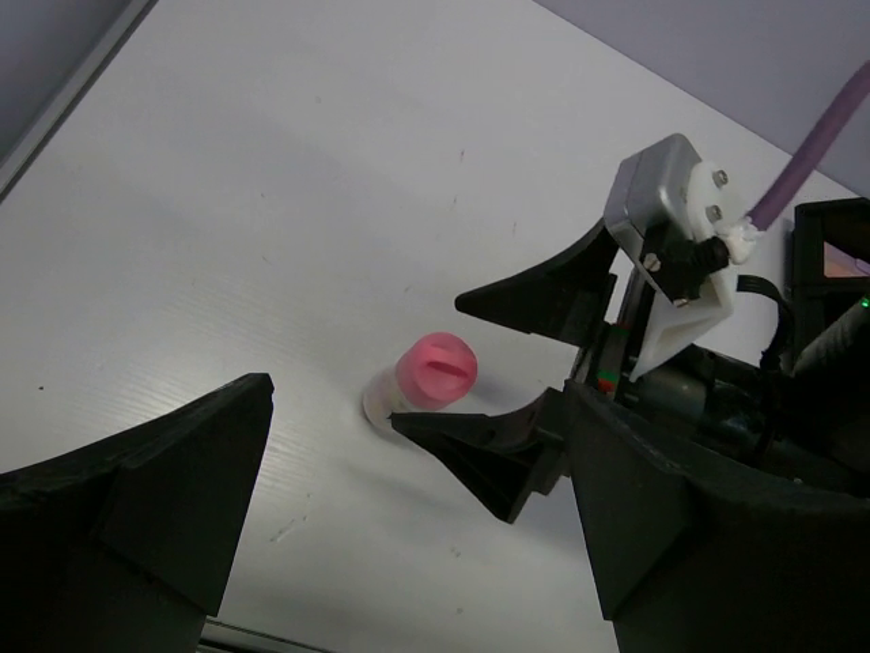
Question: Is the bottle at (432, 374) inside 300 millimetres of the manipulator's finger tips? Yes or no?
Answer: Yes

